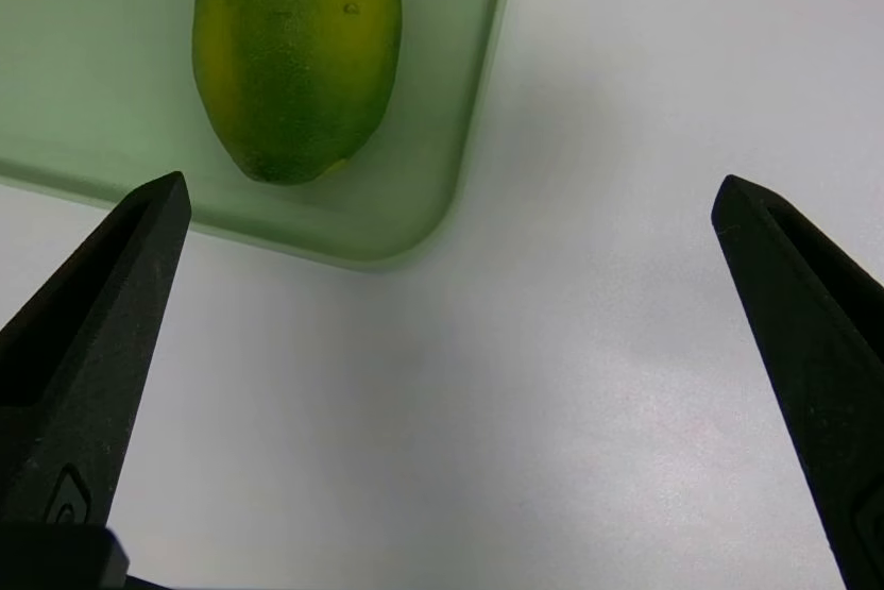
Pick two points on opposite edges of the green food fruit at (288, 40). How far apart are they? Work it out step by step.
True size ≈ 5.8 cm
Endpoints: (192, 40), (398, 40)
Apparent size = 398 - 192 = 206 px
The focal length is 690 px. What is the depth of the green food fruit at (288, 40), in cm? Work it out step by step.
Distance = focal length × true size / apparent size = 690 × 5.8 / 206 = 19.4 cm
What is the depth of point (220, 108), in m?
0.195
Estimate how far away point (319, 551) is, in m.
0.258
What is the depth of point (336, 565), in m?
0.257
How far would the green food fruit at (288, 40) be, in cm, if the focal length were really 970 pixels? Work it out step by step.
Distance = focal length × true size / apparent size = 970 × 5.8 / 206 = 27.3 cm
